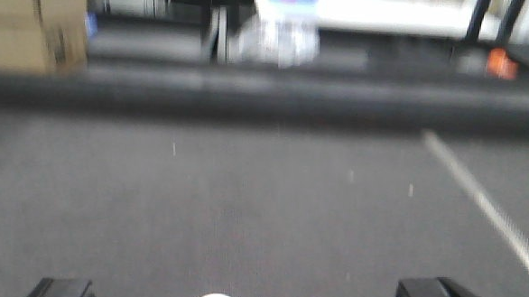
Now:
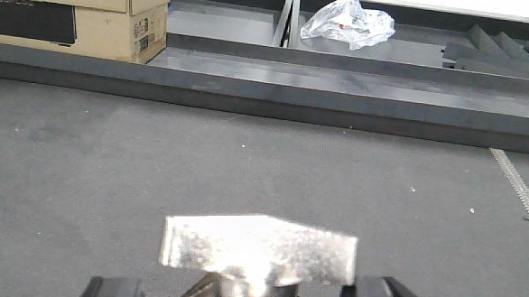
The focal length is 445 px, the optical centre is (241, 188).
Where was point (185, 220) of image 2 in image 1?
moved
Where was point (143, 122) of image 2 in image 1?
[63, 134]
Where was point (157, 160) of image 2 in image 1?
[78, 169]
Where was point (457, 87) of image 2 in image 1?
[382, 85]
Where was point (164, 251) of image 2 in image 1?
moved
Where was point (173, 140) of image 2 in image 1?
[96, 148]
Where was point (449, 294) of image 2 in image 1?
[398, 269]
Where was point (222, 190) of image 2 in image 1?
[152, 193]
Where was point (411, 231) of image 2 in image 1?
[353, 214]
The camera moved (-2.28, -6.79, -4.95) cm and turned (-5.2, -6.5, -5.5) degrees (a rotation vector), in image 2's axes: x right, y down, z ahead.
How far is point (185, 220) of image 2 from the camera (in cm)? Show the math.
Match in image 1: it moved, so can't triangulate
Depth by eye ≈ 10.7 cm
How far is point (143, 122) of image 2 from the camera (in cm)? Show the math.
Match in image 1: (63, 134)
Lens distortion: small
With the camera's turn undone = (63, 134) rotated by (5.2, 6.5, 5.5) degrees = (124, 81)
Parallax in y = 81 - 122 = -41 px
Pixels from centre = 81 - 188 = -107 px
Depth = (focal length · move down - pixels from centre · move ahead) / parallax = (445 · (-6.79) - (-107) · (-4.95)) / (-41) = (-3021.55 - 529.65) / (-41) = -3551.2 / (-41) = 86.6 cm
